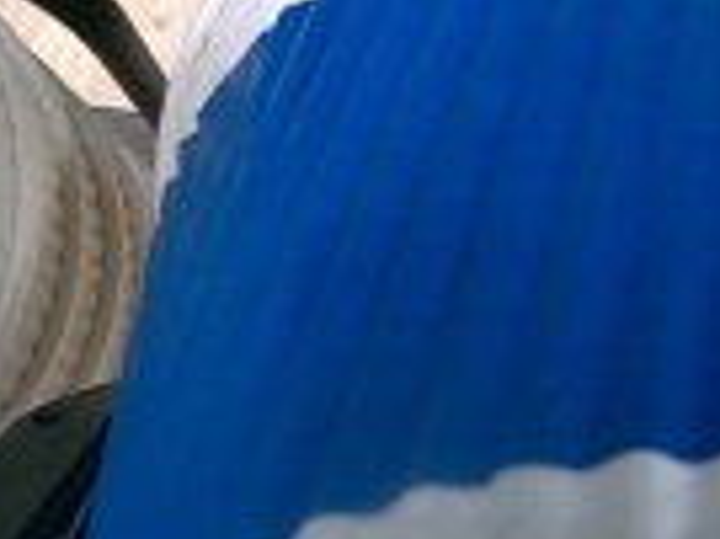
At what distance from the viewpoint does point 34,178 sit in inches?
5.40

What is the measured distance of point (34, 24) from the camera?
285 millimetres

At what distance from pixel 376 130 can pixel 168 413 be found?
28 millimetres

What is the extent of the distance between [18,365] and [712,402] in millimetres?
95

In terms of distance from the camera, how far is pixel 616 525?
62 mm

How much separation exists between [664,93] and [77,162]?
0.09 m

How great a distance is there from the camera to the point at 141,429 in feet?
0.28

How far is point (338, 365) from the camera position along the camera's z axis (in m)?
0.08

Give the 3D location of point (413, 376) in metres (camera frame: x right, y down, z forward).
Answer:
(0.003, 0.007, 0.073)

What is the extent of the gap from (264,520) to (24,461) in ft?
0.14

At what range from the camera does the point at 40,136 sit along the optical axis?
141 millimetres

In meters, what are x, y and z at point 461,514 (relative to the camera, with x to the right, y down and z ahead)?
(0.006, 0.014, 0.065)

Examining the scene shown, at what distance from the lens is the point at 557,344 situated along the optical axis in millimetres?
72

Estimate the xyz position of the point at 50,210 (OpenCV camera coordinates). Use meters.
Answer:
(-0.037, -0.007, 0.142)

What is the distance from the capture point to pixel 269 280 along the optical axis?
8.6cm

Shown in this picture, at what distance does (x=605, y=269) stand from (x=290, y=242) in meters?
0.02

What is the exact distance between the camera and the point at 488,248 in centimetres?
8.0
